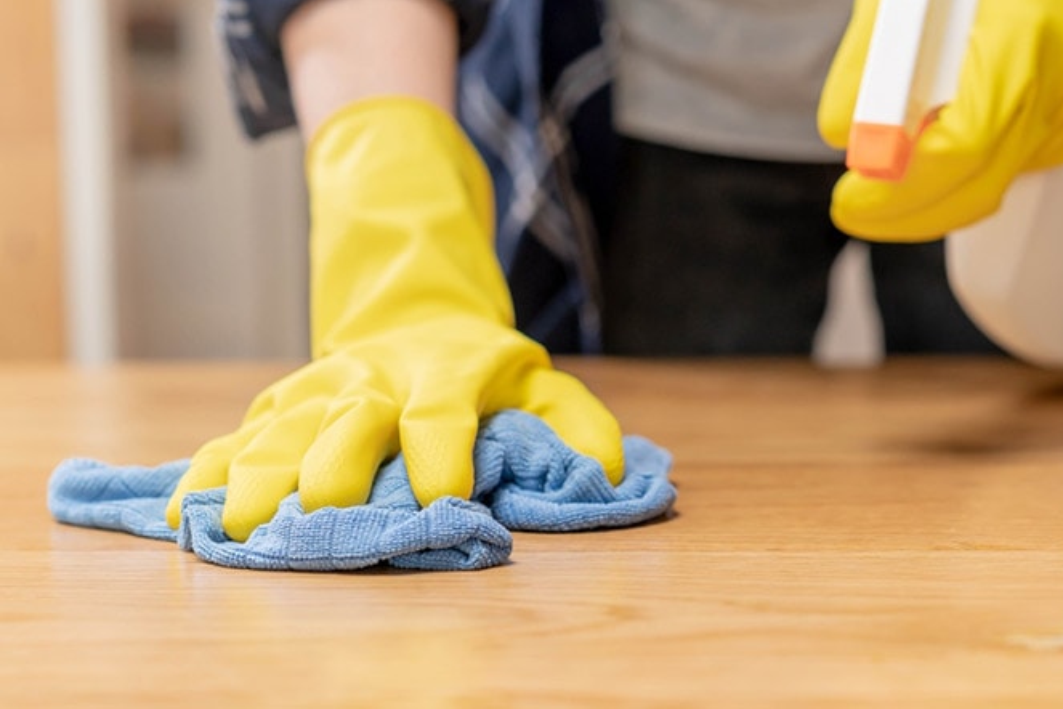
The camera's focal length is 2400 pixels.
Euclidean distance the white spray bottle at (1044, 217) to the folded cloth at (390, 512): 430mm
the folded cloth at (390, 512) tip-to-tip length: 270mm
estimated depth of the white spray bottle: 1273mm
